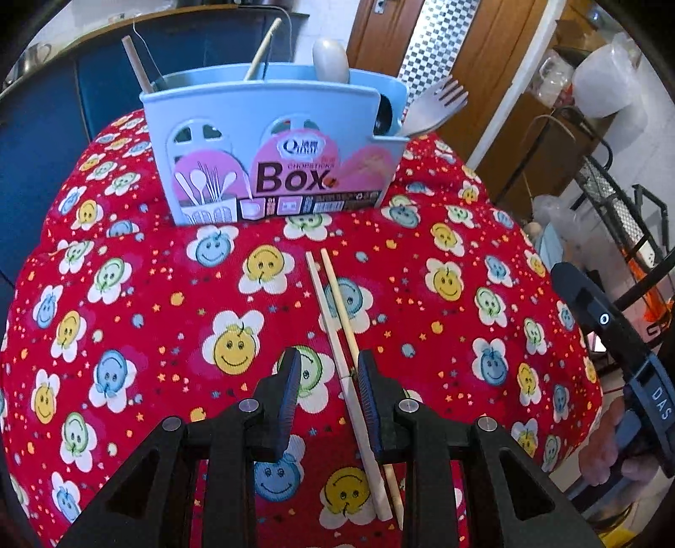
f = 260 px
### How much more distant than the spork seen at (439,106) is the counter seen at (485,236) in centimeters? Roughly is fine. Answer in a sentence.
The counter seen at (485,236) is farther by 9 cm.

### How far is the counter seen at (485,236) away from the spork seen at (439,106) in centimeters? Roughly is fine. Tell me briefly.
Around 15 cm, point to point.

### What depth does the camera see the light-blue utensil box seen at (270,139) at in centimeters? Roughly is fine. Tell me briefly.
Estimated at 14 cm.

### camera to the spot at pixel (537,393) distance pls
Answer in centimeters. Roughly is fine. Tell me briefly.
About 15 cm.

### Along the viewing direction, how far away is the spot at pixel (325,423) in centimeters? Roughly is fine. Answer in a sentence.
The spot at pixel (325,423) sits about 13 cm away.

